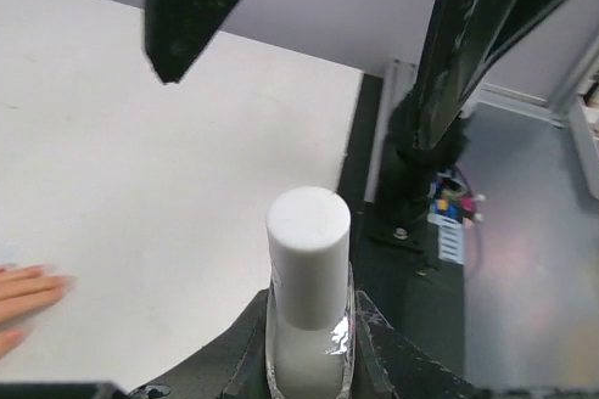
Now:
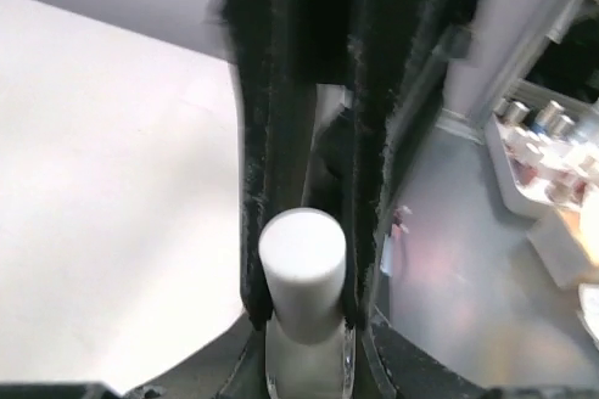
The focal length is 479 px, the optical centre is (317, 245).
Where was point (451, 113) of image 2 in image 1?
[528, 97]
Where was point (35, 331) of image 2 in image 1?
[113, 313]
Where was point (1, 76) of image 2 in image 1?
[85, 73]
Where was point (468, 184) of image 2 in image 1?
[549, 171]
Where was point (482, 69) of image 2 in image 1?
[566, 48]
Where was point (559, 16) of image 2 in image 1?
out of view
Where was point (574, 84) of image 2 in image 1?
out of view
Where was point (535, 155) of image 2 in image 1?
out of view
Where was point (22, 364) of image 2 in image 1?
[101, 344]
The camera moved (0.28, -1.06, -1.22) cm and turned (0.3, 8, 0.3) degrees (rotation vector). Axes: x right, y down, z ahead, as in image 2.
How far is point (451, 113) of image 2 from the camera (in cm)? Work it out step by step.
In image 1: (528, 97)
Lens distortion: small
Corrected for the turn = (528, 97) rotated by (-0.3, -8, -0.3) degrees = (451, 106)
Parallax in y = 106 - 113 = -7 px, too small to triangulate
Depth: about 87.4 cm
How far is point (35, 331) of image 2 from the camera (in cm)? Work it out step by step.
In image 1: (113, 313)
Lens distortion: small
Corrected for the turn = (113, 313) rotated by (-0.3, -8, -0.3) degrees = (29, 322)
Parallax in y = 322 - 331 = -9 px, too small to triangulate
Depth: about 43.2 cm
